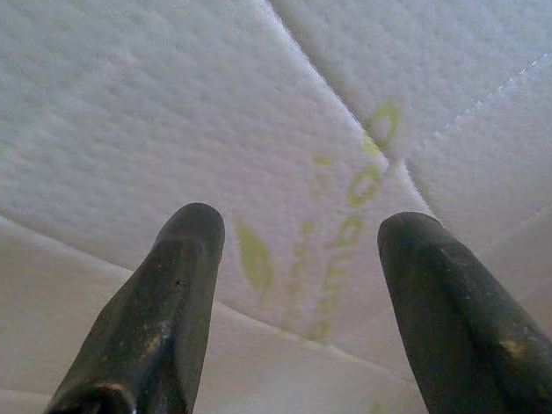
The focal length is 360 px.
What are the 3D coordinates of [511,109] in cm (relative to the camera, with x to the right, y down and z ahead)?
(10.1, -4.2, 15.3)

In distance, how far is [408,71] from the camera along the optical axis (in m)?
0.128

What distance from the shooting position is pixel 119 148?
0.119 m

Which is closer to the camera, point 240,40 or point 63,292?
point 240,40

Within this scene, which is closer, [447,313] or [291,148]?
[447,313]

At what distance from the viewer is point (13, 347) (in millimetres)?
168

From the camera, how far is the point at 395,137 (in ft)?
0.480

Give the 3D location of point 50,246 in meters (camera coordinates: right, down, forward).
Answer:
(-0.086, 0.015, 0.136)

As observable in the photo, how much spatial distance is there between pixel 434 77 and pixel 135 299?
12.7 cm

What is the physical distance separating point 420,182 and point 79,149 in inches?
5.54

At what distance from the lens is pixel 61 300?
0.155 meters

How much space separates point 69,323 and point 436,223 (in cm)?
16.5

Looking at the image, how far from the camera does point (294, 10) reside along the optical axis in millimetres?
106

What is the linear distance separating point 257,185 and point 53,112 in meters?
0.073

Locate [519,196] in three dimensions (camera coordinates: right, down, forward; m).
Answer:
(0.135, -0.006, 0.196)

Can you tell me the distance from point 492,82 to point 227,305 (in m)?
0.159

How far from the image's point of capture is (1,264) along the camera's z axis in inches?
5.33

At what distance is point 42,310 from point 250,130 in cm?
12.2

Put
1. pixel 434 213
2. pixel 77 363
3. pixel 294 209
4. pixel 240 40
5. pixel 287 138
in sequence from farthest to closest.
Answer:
pixel 434 213 → pixel 294 209 → pixel 287 138 → pixel 240 40 → pixel 77 363

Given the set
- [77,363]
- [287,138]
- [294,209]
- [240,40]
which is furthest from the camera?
[294,209]

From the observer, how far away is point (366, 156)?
0.149 m

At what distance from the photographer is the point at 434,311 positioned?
0.223 feet
